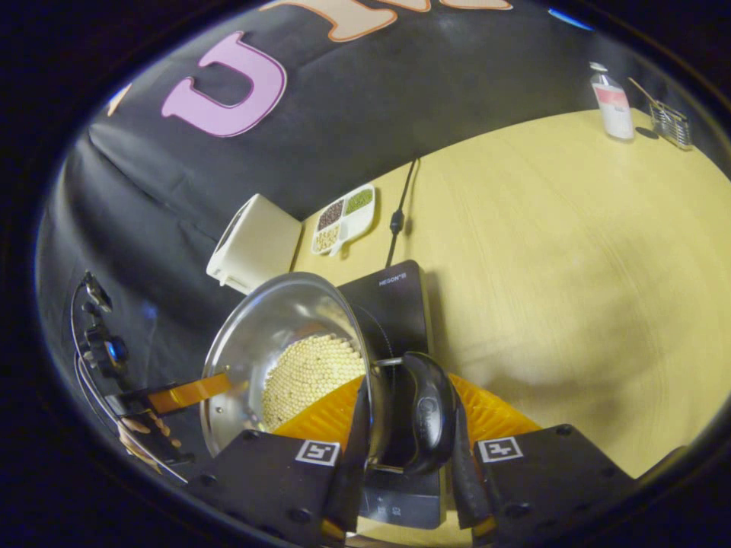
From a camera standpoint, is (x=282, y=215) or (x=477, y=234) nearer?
(x=477, y=234)

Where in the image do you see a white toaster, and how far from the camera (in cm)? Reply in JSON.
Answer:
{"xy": [253, 243], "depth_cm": 43.9}

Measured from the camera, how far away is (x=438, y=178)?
377 millimetres

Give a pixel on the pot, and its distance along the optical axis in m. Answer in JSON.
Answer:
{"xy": [272, 320], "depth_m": 0.274}

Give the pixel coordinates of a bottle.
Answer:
[611, 103]

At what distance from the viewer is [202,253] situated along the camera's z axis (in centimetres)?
57.7

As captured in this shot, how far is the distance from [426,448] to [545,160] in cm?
41.3

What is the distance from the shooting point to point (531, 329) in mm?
178

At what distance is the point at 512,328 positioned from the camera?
7.56 inches

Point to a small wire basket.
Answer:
(671,122)

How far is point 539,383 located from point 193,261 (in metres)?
0.782

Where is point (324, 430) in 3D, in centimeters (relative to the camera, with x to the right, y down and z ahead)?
(-2.0, 7.2, 8.0)

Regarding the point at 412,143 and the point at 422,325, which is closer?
the point at 422,325

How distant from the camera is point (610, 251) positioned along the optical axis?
15.0cm

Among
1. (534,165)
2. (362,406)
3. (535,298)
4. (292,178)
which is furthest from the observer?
(292,178)

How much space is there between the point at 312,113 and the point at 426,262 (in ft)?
1.185

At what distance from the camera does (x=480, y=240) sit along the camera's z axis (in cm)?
26.6

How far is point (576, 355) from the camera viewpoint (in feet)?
0.450

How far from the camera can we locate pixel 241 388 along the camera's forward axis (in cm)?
26.8

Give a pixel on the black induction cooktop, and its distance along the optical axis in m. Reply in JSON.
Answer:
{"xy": [394, 293], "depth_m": 0.238}

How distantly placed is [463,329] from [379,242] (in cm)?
20.4

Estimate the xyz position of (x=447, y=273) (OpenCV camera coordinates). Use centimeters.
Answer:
(9.5, -0.1, 27.2)
